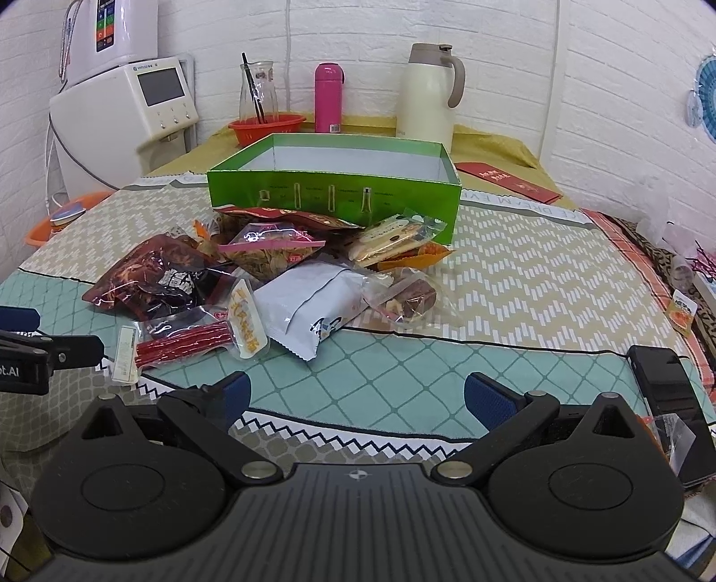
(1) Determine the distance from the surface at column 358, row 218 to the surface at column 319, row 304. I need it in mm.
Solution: ~147 millimetres.
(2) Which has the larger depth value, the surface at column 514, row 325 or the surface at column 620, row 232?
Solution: The surface at column 620, row 232.
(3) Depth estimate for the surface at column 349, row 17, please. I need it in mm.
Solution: ~609 millimetres.
